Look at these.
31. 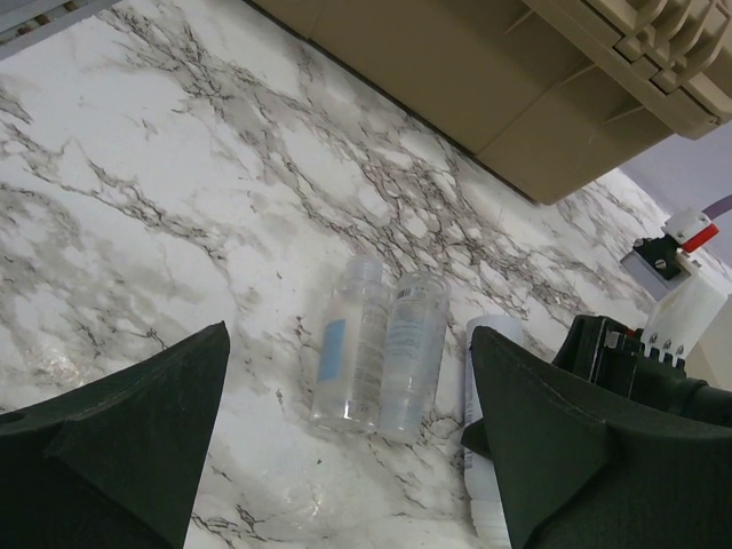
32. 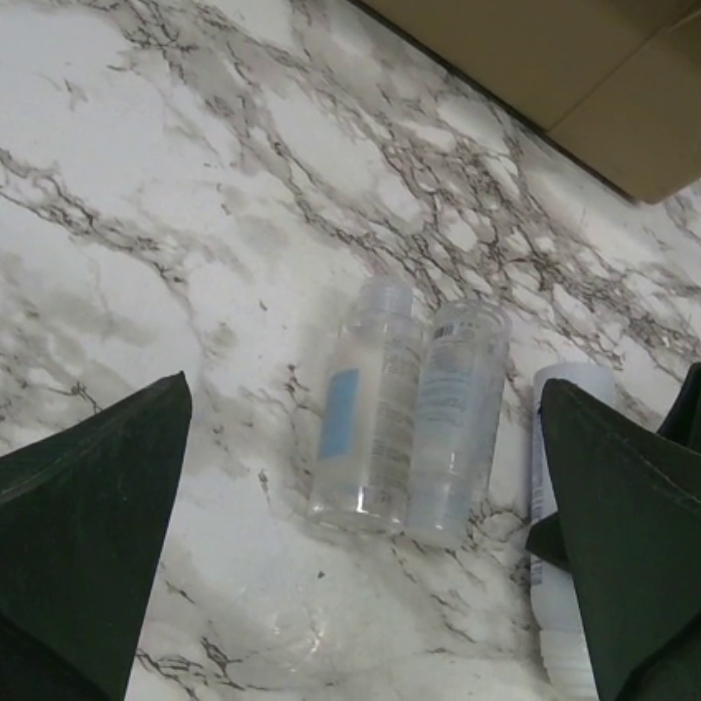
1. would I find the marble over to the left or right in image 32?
left
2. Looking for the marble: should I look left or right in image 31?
left
